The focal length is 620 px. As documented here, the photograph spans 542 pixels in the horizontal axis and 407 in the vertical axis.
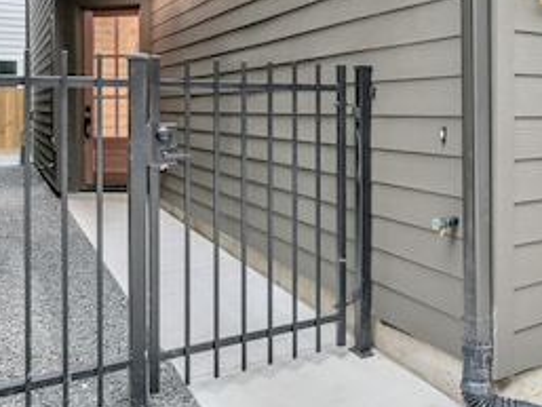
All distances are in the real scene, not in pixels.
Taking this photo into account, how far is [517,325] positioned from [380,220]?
91cm

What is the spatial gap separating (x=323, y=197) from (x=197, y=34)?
3.15m

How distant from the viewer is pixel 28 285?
263cm

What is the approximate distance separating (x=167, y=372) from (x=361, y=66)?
5.38 feet

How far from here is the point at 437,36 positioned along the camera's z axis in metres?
2.48

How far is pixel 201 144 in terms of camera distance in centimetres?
610

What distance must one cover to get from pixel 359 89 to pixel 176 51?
172 inches

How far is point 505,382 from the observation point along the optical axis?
2375 mm

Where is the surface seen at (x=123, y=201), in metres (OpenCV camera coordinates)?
(-1.67, -0.08, 8.21)

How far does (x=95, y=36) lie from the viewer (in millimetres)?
8783

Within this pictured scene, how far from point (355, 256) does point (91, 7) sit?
6.57 m

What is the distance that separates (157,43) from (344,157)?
541 cm

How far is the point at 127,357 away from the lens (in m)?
2.88

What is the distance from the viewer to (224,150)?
17.9ft

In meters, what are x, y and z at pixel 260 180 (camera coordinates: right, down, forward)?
(-0.05, -0.18, 4.66)

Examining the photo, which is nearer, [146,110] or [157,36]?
[146,110]

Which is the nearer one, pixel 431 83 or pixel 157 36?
pixel 431 83

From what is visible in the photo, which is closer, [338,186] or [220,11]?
[338,186]

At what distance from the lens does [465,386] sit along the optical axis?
2258mm

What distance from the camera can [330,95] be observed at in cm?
373

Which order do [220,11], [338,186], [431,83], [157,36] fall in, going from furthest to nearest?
[157,36]
[220,11]
[338,186]
[431,83]

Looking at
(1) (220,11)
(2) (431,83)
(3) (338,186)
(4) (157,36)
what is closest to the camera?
(2) (431,83)

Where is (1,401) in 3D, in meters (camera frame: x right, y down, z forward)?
(-1.01, 0.75, 2.93)
